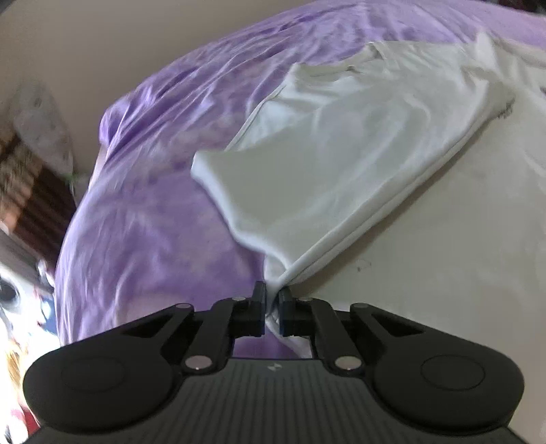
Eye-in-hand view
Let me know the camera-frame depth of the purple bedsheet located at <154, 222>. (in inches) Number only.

9.7

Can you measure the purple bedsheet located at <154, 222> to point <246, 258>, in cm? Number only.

12.0

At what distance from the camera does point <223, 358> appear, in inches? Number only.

2.5

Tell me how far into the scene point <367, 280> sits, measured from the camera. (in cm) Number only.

14.4

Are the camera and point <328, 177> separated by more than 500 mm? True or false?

False.

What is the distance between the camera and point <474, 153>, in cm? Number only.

16.7

